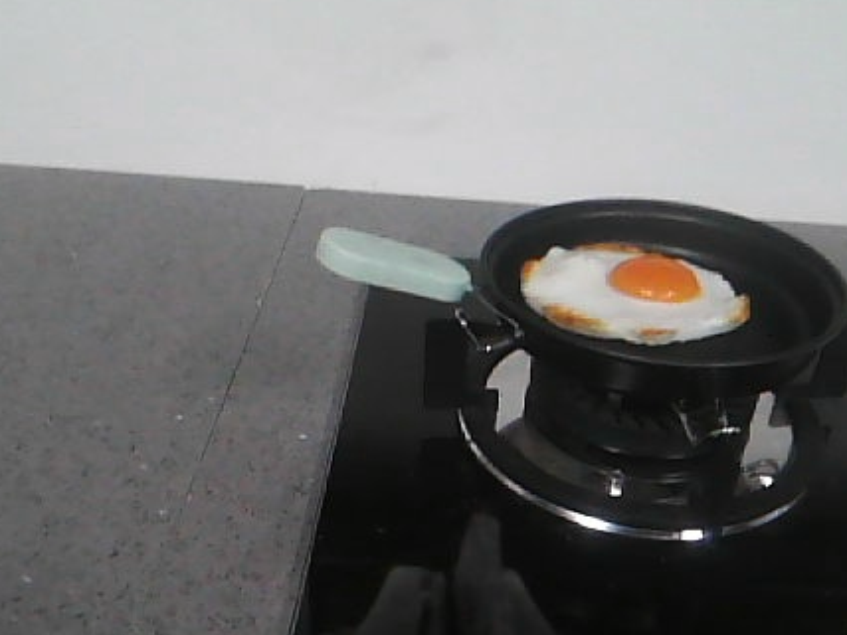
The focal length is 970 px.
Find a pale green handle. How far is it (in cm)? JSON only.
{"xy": [367, 258], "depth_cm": 37.2}
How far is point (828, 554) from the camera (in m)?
0.418
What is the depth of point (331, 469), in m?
0.445
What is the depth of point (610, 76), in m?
0.652
